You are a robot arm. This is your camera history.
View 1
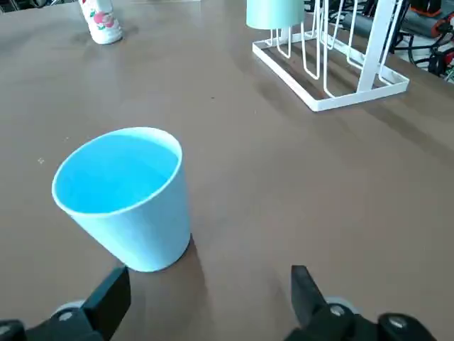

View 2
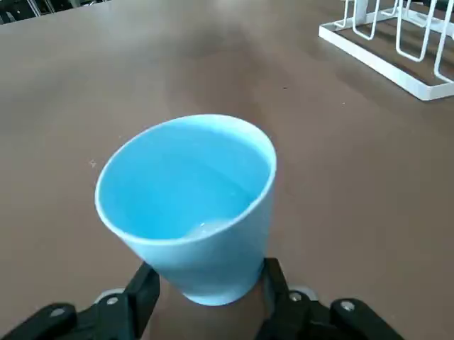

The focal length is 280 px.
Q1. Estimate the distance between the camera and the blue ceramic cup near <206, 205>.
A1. 15.4 cm

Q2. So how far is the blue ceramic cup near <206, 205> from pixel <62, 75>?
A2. 44.8 cm

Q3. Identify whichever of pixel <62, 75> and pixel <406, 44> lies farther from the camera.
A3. pixel <62, 75>

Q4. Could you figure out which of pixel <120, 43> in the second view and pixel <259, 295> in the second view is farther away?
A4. pixel <120, 43> in the second view

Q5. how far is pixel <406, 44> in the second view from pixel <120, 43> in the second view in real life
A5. 48.6 cm

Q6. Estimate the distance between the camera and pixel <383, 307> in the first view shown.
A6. 16.9 cm

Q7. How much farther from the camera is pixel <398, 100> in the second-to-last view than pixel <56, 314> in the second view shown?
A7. 23.4 cm

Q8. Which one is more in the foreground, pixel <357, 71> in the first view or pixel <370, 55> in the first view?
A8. pixel <370, 55> in the first view

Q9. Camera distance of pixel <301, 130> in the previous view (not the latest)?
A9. 30.6 cm

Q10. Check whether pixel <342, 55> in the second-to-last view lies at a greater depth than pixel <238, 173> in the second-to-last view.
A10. yep

